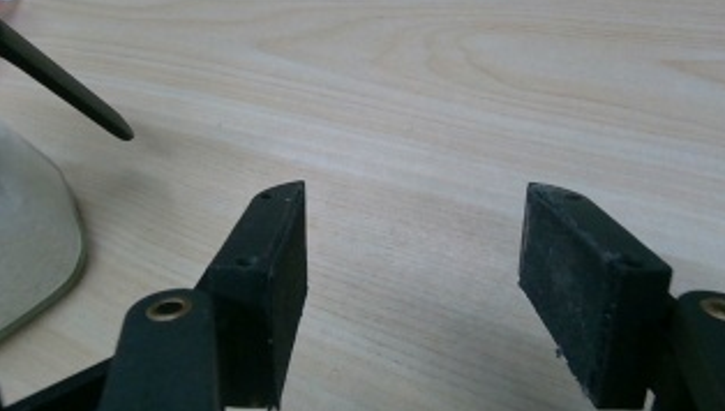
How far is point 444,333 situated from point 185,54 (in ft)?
0.573

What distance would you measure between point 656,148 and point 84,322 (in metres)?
0.183

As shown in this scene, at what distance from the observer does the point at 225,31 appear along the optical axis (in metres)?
0.230

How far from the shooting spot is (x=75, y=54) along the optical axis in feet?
0.830

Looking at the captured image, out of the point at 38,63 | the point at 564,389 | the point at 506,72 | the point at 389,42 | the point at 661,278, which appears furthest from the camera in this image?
the point at 389,42

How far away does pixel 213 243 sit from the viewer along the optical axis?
16.5 centimetres

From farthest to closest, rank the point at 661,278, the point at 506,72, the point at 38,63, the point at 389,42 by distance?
the point at 389,42 → the point at 506,72 → the point at 38,63 → the point at 661,278

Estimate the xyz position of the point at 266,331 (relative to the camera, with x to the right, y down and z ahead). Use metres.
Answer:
(-0.014, 0.018, 0.073)

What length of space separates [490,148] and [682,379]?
10.0 centimetres

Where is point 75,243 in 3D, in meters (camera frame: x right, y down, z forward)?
(-0.100, 0.013, 0.176)

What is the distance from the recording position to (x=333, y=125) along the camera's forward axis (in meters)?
0.180

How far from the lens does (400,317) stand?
13.5cm

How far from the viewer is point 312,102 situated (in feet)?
0.620

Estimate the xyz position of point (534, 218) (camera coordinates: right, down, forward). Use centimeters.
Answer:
(3.3, 0.2, 9.4)

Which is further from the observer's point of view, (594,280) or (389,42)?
(389,42)

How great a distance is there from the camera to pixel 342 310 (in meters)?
0.141

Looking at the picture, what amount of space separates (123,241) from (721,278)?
180 mm

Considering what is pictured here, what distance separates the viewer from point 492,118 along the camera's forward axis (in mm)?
163

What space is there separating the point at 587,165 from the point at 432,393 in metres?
0.079

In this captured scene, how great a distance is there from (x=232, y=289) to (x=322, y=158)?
10.5 centimetres

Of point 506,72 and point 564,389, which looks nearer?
point 564,389

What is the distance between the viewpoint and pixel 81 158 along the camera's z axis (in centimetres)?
20.7
